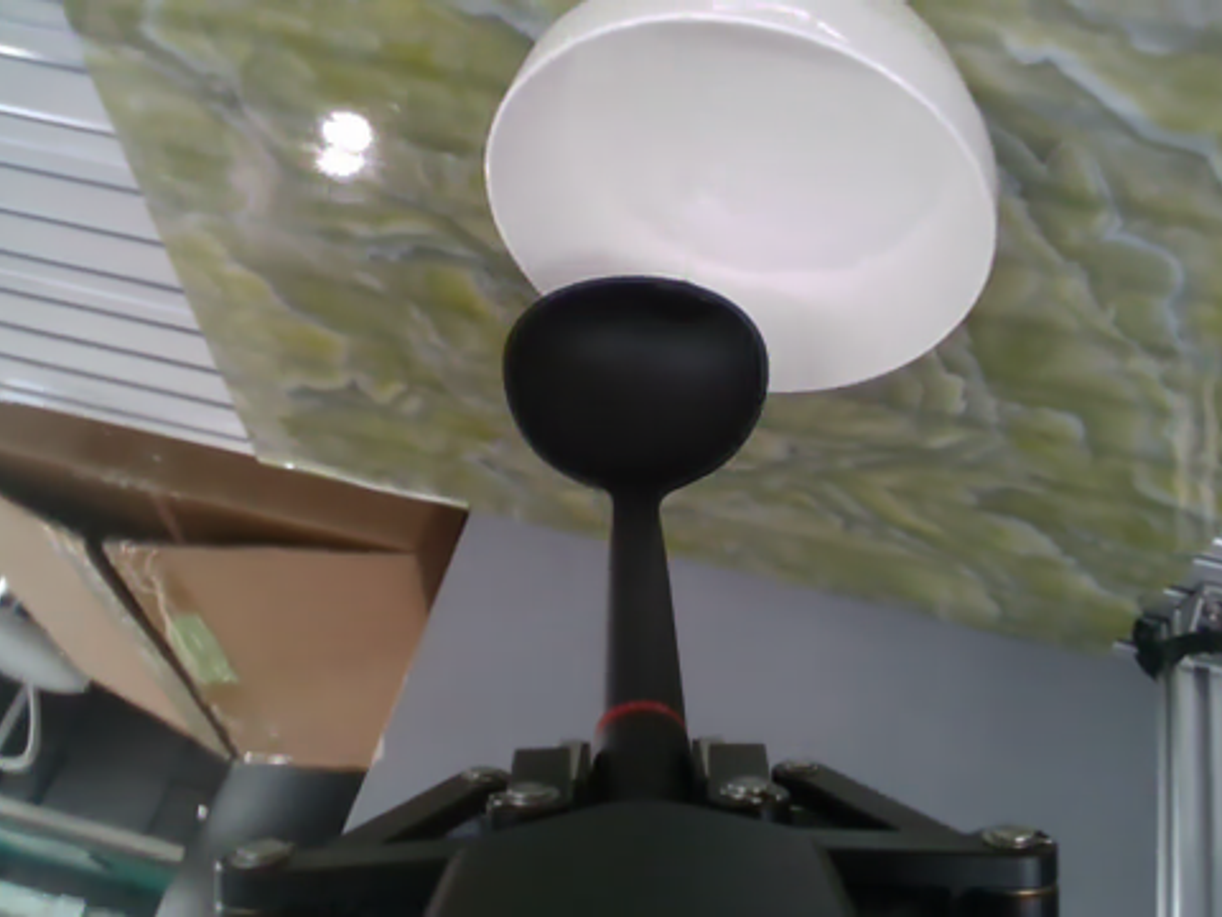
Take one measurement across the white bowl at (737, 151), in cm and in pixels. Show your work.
Real size: about 18.0 cm
Edges: (490, 196), (994, 196)
Size in the image = 994 - 490 = 504 px
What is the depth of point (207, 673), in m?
1.397
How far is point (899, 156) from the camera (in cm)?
44.5
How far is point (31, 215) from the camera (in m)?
0.650
